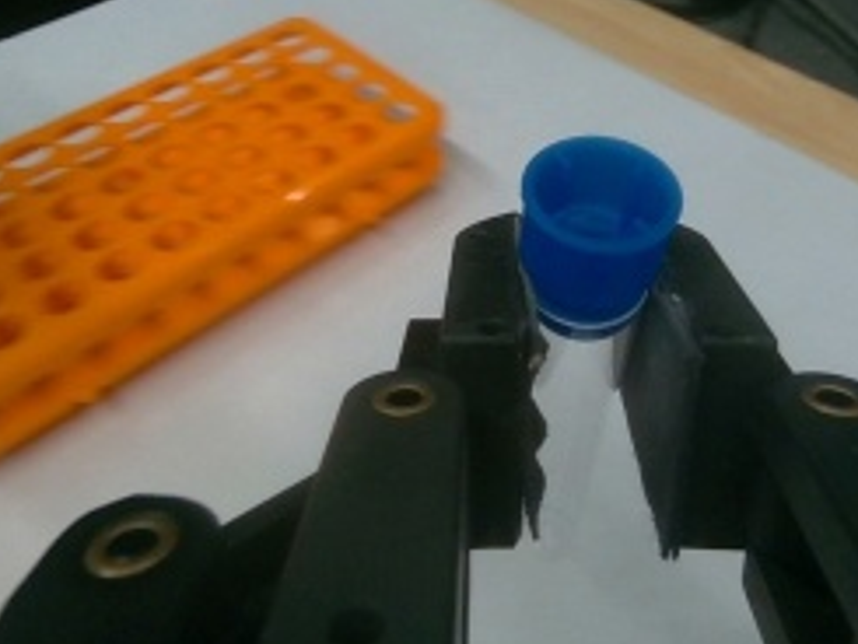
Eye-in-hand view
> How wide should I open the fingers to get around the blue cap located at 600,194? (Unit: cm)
The span of the blue cap located at 600,194 from edge to edge is 1.5 centimetres.
